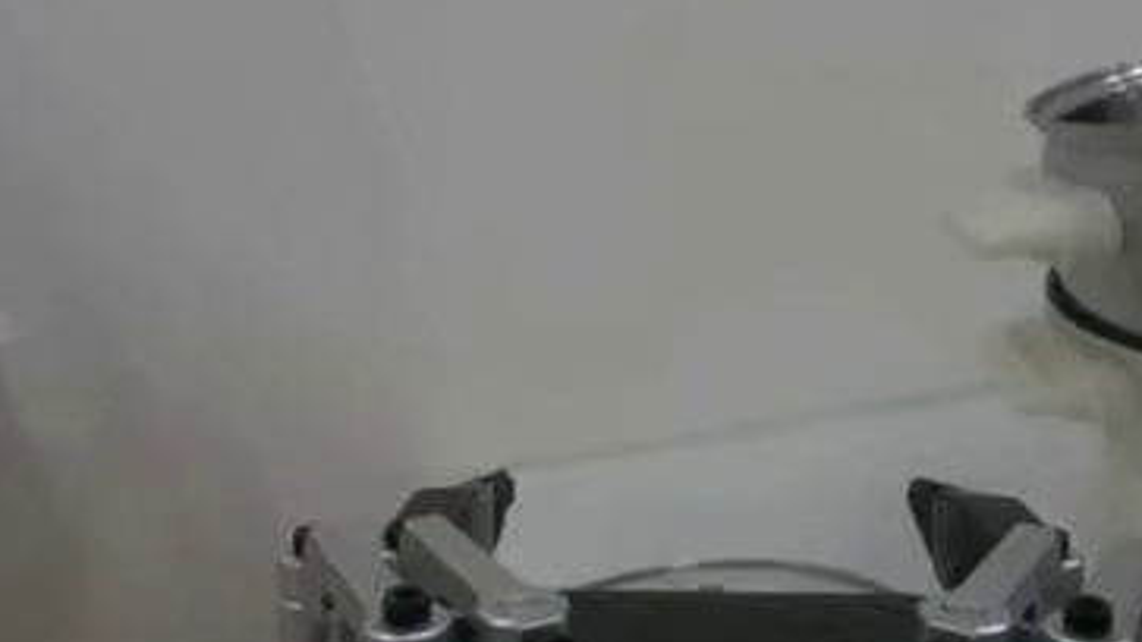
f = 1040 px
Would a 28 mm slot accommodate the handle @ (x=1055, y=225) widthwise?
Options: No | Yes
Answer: No
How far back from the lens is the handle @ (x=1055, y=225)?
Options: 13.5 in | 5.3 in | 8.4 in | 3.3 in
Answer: 13.5 in
